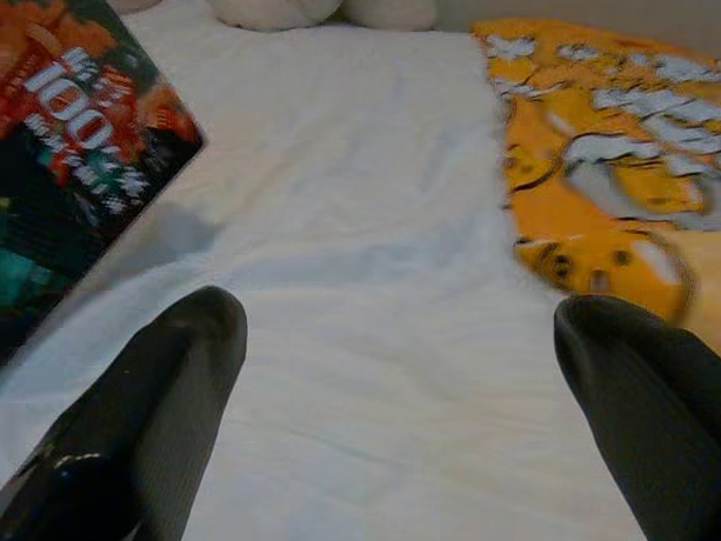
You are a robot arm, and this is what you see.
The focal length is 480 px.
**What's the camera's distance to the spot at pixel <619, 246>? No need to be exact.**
Approximately 0.32 meters.

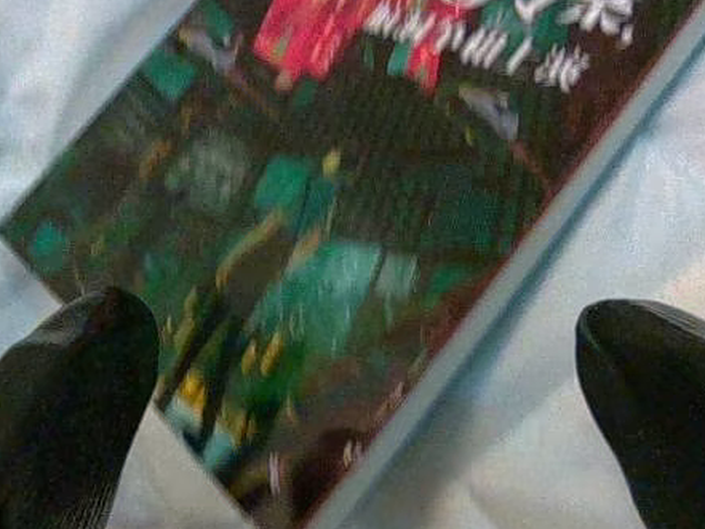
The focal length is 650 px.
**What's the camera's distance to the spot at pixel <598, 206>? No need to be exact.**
Approximately 0.14 meters.

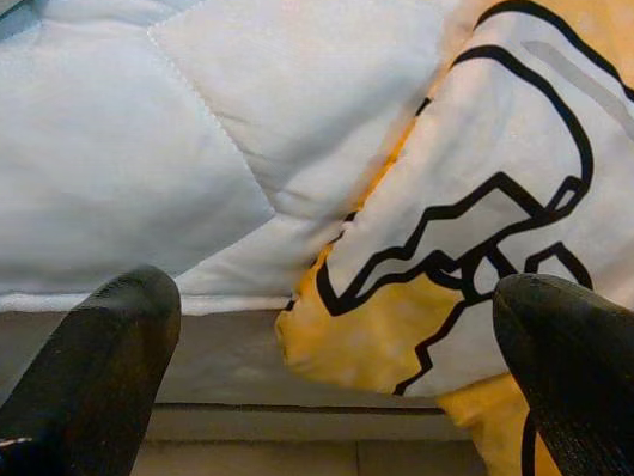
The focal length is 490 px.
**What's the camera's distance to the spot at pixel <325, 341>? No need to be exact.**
Approximately 0.21 meters.

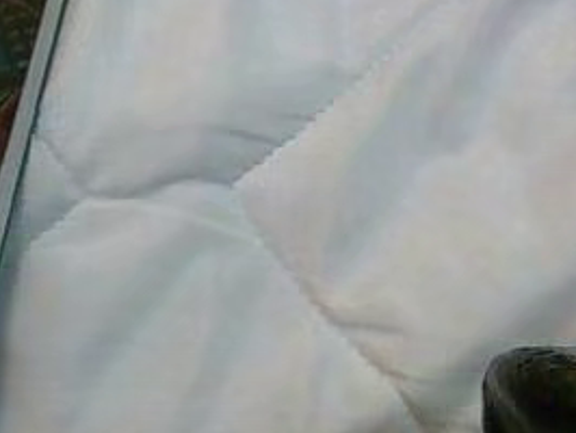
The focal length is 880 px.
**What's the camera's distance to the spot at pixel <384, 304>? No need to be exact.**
Approximately 0.21 meters.

